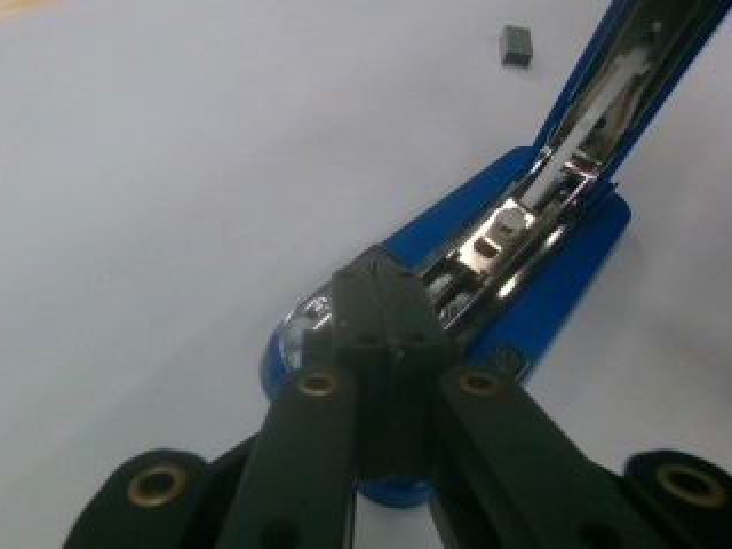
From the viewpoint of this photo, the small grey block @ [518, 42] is 24.5 centimeters away.
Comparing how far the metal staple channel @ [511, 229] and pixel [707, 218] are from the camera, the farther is pixel [707, 218].
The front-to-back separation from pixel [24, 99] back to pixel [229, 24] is 5.1 centimeters.
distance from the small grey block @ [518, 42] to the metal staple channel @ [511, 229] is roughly 15.2 centimeters
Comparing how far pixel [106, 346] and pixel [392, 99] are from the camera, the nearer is pixel [106, 346].
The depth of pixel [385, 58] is 23.6 centimeters.
